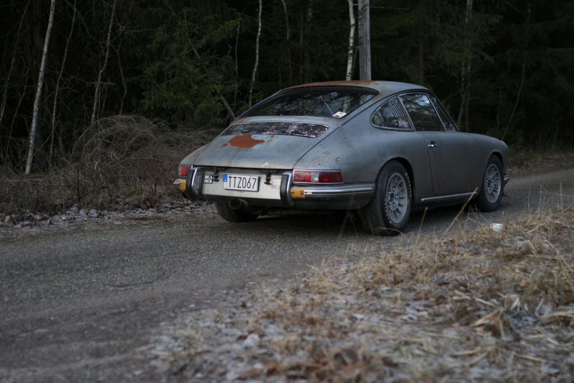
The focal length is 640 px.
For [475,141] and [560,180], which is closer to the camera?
[475,141]

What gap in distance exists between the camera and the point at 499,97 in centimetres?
2205

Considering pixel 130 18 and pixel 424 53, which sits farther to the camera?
pixel 424 53

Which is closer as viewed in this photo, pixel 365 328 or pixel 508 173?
pixel 365 328

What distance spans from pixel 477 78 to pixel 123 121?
15.8m

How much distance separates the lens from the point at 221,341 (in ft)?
10.6

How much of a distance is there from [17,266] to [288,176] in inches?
94.7

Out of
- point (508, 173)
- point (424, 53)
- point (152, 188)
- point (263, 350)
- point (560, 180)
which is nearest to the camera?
point (263, 350)

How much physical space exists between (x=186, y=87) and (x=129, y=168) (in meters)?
4.43

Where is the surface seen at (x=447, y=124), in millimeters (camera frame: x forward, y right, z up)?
(7609, 1919, 804)

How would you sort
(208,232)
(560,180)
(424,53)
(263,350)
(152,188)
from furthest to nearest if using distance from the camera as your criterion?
(424,53) → (560,180) → (152,188) → (208,232) → (263,350)

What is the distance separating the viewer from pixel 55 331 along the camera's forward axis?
3.60 metres

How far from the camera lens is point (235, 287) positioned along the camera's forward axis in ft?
14.3

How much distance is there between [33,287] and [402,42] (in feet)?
51.7

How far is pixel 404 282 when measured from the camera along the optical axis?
418 cm

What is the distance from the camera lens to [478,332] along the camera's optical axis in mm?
3396

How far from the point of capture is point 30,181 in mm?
8555

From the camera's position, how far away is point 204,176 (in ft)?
20.4

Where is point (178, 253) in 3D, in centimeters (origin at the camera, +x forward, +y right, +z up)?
(561, -96, -54)

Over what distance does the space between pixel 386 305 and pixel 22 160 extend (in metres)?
7.57

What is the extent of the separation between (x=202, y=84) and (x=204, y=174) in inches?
302

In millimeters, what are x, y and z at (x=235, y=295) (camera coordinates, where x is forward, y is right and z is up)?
(4145, -334, -675)

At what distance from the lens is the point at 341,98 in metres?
6.61
